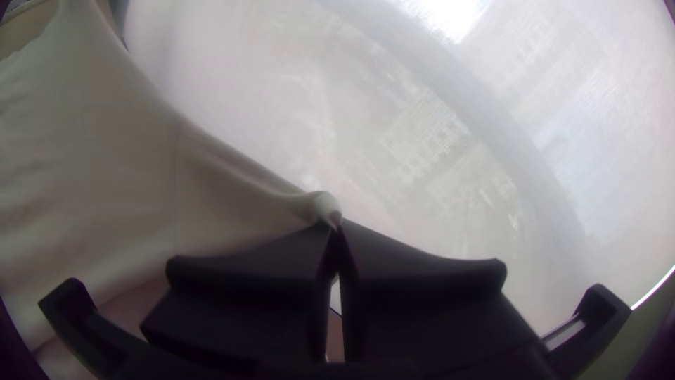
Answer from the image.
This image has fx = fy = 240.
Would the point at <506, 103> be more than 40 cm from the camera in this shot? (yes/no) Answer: No
